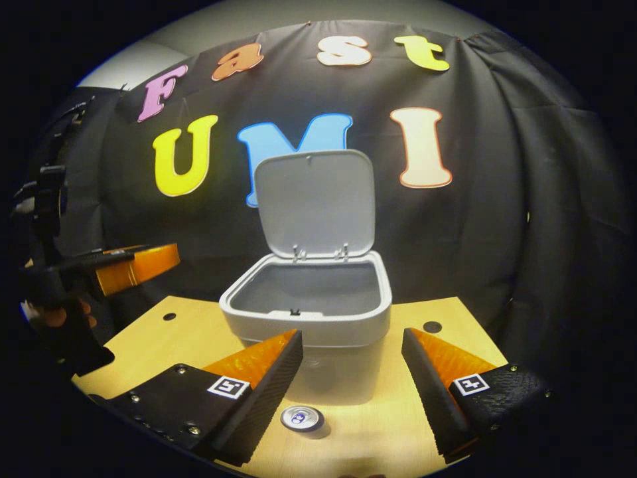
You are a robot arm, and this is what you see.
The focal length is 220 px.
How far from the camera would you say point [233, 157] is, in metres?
0.585 metres
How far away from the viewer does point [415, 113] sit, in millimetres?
488 millimetres
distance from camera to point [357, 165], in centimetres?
31.4 centimetres
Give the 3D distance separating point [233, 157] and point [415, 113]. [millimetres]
576 millimetres
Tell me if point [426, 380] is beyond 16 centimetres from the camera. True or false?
false
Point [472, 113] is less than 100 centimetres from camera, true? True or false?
true
